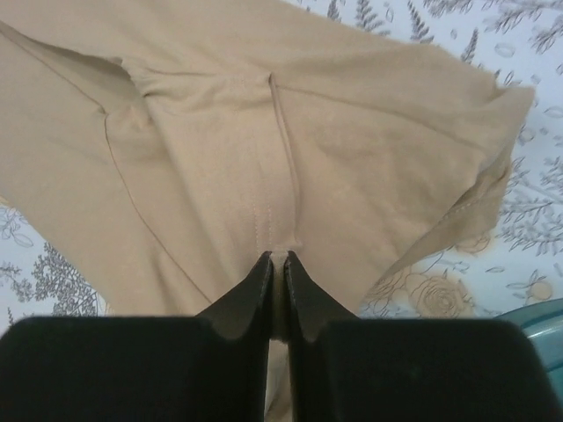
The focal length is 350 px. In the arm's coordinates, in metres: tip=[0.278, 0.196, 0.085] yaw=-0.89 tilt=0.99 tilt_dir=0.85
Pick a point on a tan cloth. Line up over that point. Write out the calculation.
Tan cloth: pixel (185, 138)
Going straight down, the gripper lands at: (304, 256)
Error right in the image ≈ -0.068 m
Error up in the image ≈ 0.070 m
Image right, in the arm's axes = (cos(yaw), sin(yaw)) = (cos(-0.89), sin(-0.89)) = (0.629, -0.777)
Image up, in the arm's axes = (-sin(yaw), cos(yaw)) = (0.777, 0.629)
Move = error right * image right + error up * image up = -0.068 * (0.629, -0.777) + 0.070 * (0.777, 0.629) = (0.012, 0.097) m
New position = tip + move = (0.278, 0.196) + (0.012, 0.097) = (0.290, 0.293) m
Distance to move = sqrt(0.012^2 + 0.097^2) = 0.098 m
Lined up before the move (within 0.02 m)? 0.098 >= 0.02, so no
